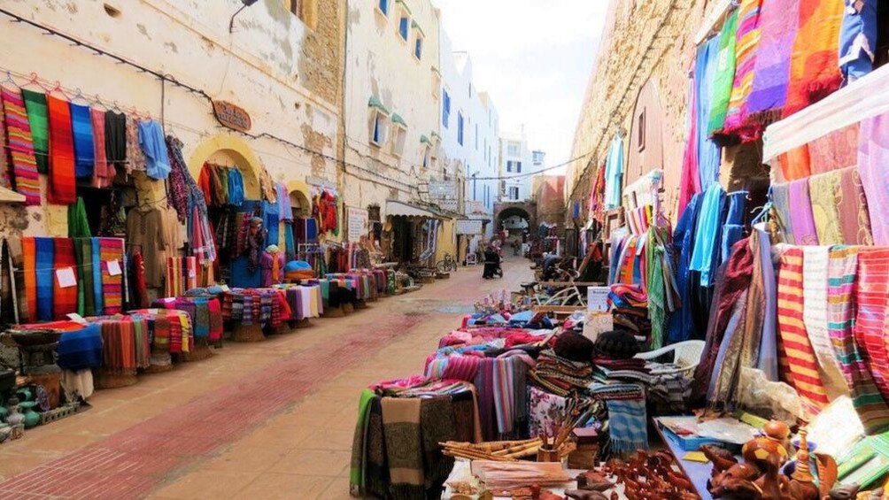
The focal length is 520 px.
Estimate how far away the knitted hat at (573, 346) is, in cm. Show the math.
Edges: (552, 346), (593, 346)
Physical size ≈ 27.4 cm
Size in pixels = 593 - 552 = 41 px
Distance from the camera = focal length × physical size / size in pixels = 520 × 27.4 / 41 = 347.5 cm
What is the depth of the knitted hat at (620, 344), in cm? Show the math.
Edges: (594, 346), (639, 346)
Physical size ≈ 29.7 cm
Size in pixels = 639 - 594 = 45 px
Distance from the camera = focal length × physical size / size in pixels = 520 × 29.7 / 45 = 343.2 cm
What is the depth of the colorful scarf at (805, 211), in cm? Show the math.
Edges: (795, 180), (806, 245)
Physical size ≈ 35.1 cm
Size in pixels = √((806 - 795)² + (245 - 180)²) = 66 px
Distance from the camera = focal length × physical size / size in pixels = 520 × 35.1 / 66 = 276.5 cm
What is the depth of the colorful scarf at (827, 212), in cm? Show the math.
Edges: (824, 173), (828, 245)
Physical size ≈ 35.9 cm
Size in pixels = √((828 - 824)² + (245 - 173)²) = 72 px
Distance from the camera = focal length × physical size / size in pixels = 520 × 35.9 / 72 = 259.3 cm
